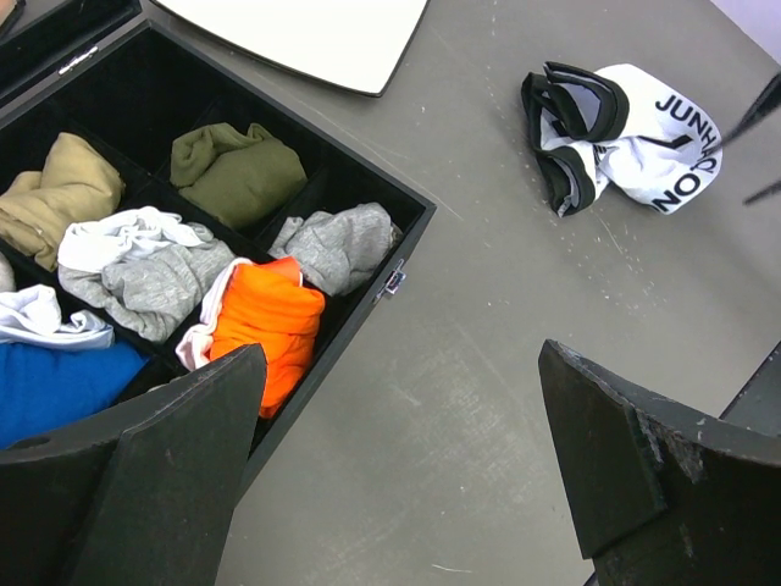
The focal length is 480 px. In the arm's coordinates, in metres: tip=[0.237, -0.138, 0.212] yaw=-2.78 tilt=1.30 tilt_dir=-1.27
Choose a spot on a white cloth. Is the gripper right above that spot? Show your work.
White cloth: pixel (131, 235)
Where the gripper would land: (346, 438)
Offset right in the picture: about -0.140 m
Offset up in the picture: about 0.105 m
Picture right, in the arm's axes = (cos(yaw), sin(yaw)) = (cos(-2.78), sin(-2.78)) = (-0.935, -0.354)
Picture up, in the arm's axes = (-sin(yaw), cos(yaw)) = (0.354, -0.935)
Move = offset right * picture right + offset up * picture up = -0.140 * (-0.935, -0.354) + 0.105 * (0.354, -0.935) = (0.168, -0.049) m
New position = tip + move = (0.237, -0.138) + (0.168, -0.049) = (0.405, -0.187) m
Distance to move = sqrt(0.168^2 + (-0.049)^2) = 0.175 m
Lined up (within 0.02 m)? 0.175 >= 0.02, so no
